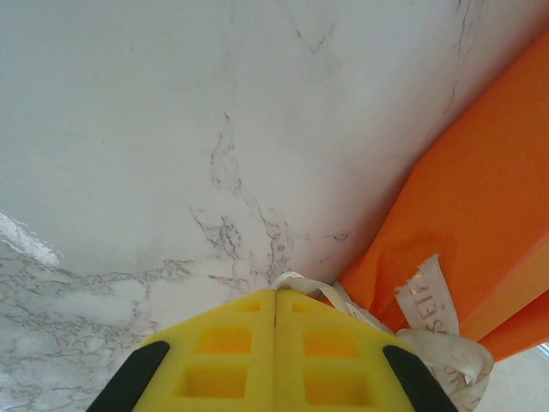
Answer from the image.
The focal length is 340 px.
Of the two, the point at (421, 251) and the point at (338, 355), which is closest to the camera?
the point at (338, 355)
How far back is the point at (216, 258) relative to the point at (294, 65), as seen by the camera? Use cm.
about 4.0 cm
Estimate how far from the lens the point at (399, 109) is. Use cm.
about 16.5 cm
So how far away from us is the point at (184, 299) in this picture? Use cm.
about 16.9 cm
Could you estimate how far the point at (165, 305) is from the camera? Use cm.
about 16.4 cm
